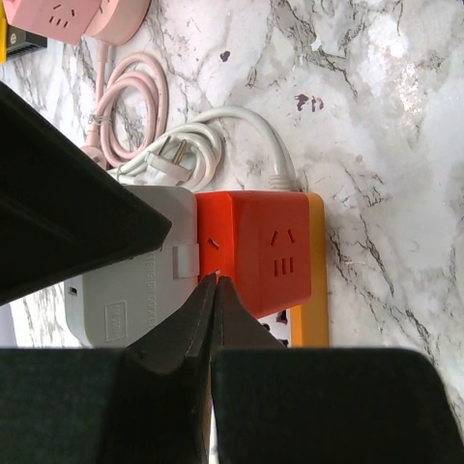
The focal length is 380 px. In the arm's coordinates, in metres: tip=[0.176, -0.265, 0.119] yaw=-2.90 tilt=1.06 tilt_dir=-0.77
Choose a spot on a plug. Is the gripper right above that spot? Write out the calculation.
Plug: pixel (252, 232)
Going straight down, the gripper lands at: (268, 276)
Offset right in the picture ≈ -0.002 m
Offset up in the picture ≈ 0.020 m
Picture right, in the arm's axes = (cos(yaw), sin(yaw)) = (cos(-2.90), sin(-2.90)) = (-0.971, -0.239)
Picture up, in the arm's axes = (-sin(yaw), cos(yaw)) = (0.239, -0.971)
Move = offset right × picture right + offset up × picture up = -0.002 × (-0.971, -0.239) + 0.020 × (0.239, -0.971) = (0.007, -0.019) m
New position = tip + move = (0.176, -0.265) + (0.007, -0.019) = (0.183, -0.284) m
Length of the move = √(0.007² + (-0.019)²) = 0.02025 m
Lined up (within 0.02 m)? 0.02025 ≥ 0.02, so no
